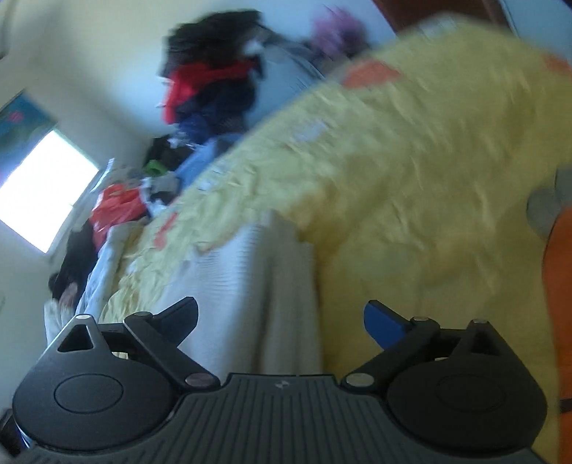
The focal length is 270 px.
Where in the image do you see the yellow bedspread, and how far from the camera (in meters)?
[412, 197], 0.204 meters

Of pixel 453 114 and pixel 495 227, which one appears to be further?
pixel 453 114

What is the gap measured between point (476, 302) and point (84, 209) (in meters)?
2.700

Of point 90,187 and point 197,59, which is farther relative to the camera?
point 90,187

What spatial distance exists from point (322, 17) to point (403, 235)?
1786 mm

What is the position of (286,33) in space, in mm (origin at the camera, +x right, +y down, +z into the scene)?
(13, -1497, 1655)

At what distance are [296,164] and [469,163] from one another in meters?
0.235

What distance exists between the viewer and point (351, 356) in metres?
0.167

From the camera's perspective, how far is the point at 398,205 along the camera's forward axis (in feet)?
0.689

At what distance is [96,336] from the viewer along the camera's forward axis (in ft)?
0.210

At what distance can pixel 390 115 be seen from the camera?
283 mm

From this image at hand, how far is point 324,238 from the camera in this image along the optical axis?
0.822 feet

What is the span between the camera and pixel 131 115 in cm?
237.3

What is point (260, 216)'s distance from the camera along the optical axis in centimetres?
36.2

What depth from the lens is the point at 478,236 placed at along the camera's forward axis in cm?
14.7

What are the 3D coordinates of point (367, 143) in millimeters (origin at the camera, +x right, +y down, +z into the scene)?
(91, -98, 283)

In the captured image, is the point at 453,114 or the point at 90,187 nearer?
the point at 453,114

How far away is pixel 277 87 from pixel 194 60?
0.571 metres
